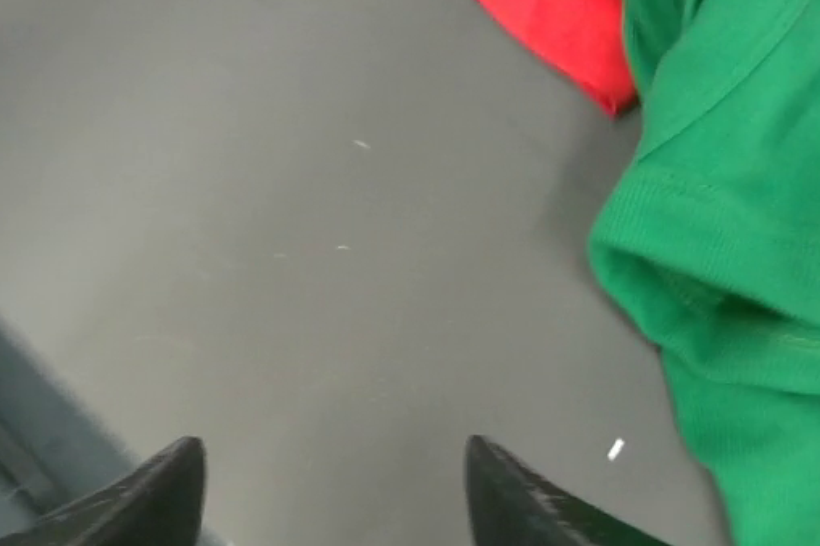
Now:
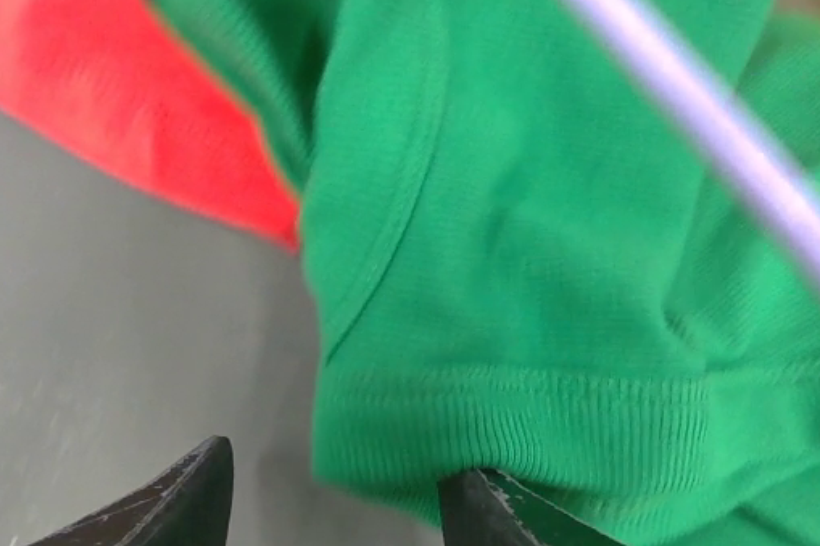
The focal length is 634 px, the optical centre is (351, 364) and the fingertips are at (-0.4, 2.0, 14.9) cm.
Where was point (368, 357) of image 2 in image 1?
[672, 162]
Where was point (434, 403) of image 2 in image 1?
[699, 208]
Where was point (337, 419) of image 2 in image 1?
[628, 199]
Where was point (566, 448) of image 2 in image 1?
[775, 281]
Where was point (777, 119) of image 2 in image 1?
out of view
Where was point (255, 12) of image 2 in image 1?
out of view
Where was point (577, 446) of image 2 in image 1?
[785, 283]
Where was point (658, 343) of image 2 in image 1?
out of view
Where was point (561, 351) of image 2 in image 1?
[800, 212]
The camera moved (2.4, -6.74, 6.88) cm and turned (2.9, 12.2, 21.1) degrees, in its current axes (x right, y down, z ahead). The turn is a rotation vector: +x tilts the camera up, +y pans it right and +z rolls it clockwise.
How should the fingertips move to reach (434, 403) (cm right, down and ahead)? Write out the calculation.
Same point in image 1: (699, 208)
Lens distortion: small
Without the rotation = (699, 208) rotated by (-2.9, -12.2, -21.1) degrees = (474, 171)
Disparity in y = 171 - 403 = -232 px
Pixels from centre = 171 - 364 = -193 px
Depth = (focal length * move down - pixels from centre * move ahead) / disparity = (634 * (-6.74) - (-193) * 6.88) / (-232) = (-4273.16 - (-1327.84)) / (-232) = -2945.32 / (-232) = 12.7 cm
Right of the camera = (x - centre x) * depth / focal length = (434 - 351) * 12.7 / 634 = 1.7 cm
Down from the camera = (y - centre y) * depth / focal length = (403 - 364) * 12.7 / 634 = 0.8 cm
From the fingertips = (right, down, depth) - fingertips = (1.7, 0.8, 12.7) - (-0.4, 2.0, 14.9) = (2.1, -1.2, -2.2) cm
If I closed now, would that point be between the fingertips? no
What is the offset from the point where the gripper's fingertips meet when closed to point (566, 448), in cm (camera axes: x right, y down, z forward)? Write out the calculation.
Same point in image 1: (775, 281)
Lens distortion: small
Without the rotation = (775, 281) rotated by (-2.9, -12.2, -21.1) degrees = (557, 212)
Disparity in y = 212 - 448 = -236 px
Pixels from centre = 212 - 364 = -152 px
Depth = (focal length * move down - pixels from centre * move ahead) / disparity = (634 * (-6.74) - (-152) * 6.88) / (-236) = (-4273.16 - (-1045.76)) / (-236) = -3227.4 / (-236) = 13.7 cm
Right of the camera = (x - centre x) * depth / focal length = (566 - 351) * 13.7 / 634 = 4.6 cm
Down from the camera = (y - centre y) * depth / focal length = (448 - 364) * 13.7 / 634 = 1.8 cm
From the fingertips = (right, down, depth) - fingertips = (4.6, 1.8, 13.7) - (-0.4, 2.0, 14.9) = (5.0, -0.2, -1.2) cm
If I closed now, would that point be between the fingertips? maybe
